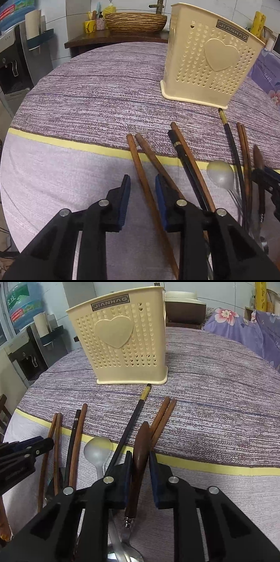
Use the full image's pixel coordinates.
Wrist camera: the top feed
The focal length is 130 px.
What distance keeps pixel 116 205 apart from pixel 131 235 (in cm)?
4.8

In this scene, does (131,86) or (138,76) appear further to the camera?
(138,76)

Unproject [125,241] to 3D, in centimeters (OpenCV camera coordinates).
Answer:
(-1.4, 9.1, 9.3)

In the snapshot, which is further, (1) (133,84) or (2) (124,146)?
(1) (133,84)

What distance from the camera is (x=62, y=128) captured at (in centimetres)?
15.9

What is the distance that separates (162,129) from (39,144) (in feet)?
0.552

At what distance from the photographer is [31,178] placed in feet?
0.376

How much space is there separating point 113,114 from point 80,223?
14.1 cm

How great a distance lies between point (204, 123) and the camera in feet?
0.590

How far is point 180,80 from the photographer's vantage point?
176 mm

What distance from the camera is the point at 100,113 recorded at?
0.176m

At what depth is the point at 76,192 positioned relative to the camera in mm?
115

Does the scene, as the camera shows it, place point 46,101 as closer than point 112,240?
No

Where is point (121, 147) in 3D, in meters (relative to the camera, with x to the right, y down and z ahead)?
(-0.021, 0.009, 0.148)

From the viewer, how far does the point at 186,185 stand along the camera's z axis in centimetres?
12.7

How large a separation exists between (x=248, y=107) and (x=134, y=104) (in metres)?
0.263

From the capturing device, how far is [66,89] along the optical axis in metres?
0.204

